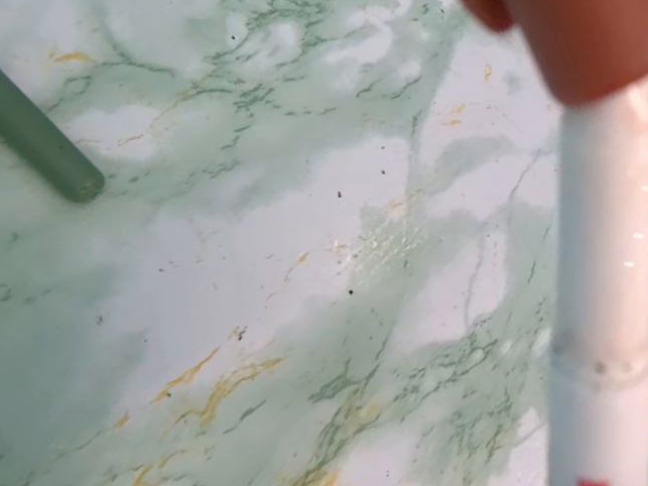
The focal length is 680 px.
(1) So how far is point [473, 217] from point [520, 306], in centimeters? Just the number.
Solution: 3.7
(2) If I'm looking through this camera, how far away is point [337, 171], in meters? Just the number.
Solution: 0.249
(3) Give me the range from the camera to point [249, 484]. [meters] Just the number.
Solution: 0.221
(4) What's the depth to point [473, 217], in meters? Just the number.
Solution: 0.258
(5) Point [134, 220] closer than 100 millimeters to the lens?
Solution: No
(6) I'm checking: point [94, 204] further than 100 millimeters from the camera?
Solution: Yes
